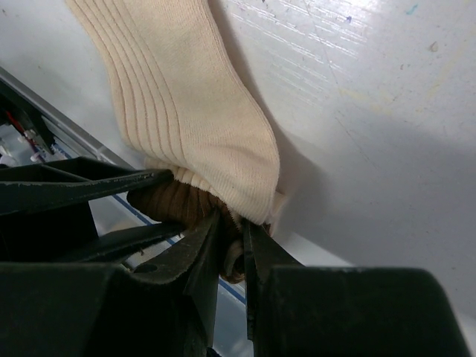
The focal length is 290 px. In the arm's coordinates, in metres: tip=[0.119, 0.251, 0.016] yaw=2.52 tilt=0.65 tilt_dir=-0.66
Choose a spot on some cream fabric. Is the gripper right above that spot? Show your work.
Cream fabric: pixel (187, 111)
Going straight down, the gripper lands at: (246, 199)
Gap right in the picture ≈ -0.026 m
Gap up in the picture ≈ 0.049 m
Picture right, in the arm's axes = (cos(yaw), sin(yaw)) = (cos(2.52), sin(2.52)) = (-0.813, 0.582)
Picture up, in the arm's axes = (-sin(yaw), cos(yaw)) = (-0.582, -0.813)
Move = gap right × picture right + gap up × picture up = -0.026 × (-0.813, 0.582) + 0.049 × (-0.582, -0.813) = (-0.007, -0.055) m
New position = tip + move = (0.119, 0.251) + (-0.007, -0.055) = (0.112, 0.196) m
Distance to move = √((-0.007)² + (-0.055)²) = 0.055 m
Lined up (within 0.02 m)? 0.055 ≥ 0.02, so no
